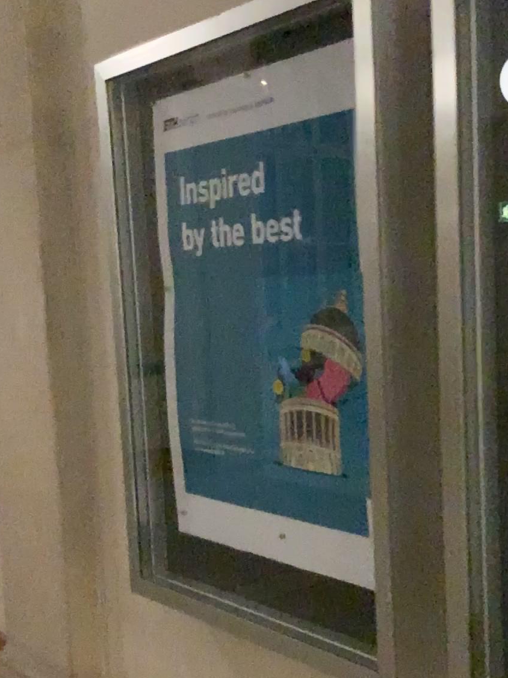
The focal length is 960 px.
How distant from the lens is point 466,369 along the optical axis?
5.89 ft

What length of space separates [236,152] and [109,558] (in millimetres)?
1476

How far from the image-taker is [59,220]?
328cm

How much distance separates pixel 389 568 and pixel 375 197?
0.77m

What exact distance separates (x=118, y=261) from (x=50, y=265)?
0.61 meters

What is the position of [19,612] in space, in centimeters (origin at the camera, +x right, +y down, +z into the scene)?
(-88, 102, 362)

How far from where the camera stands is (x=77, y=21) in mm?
3117

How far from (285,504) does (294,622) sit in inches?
11.0

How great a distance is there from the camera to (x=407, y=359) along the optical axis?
1.94m

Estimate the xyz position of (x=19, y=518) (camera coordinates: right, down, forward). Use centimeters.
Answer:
(-85, 65, 353)

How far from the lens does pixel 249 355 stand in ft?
7.91

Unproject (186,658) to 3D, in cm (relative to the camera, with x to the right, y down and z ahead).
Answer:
(-21, 97, 291)

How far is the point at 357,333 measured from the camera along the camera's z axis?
2079 mm

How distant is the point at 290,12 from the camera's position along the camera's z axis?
2.04m

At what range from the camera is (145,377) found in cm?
273

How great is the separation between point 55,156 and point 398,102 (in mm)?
1628

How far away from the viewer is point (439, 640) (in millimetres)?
1890
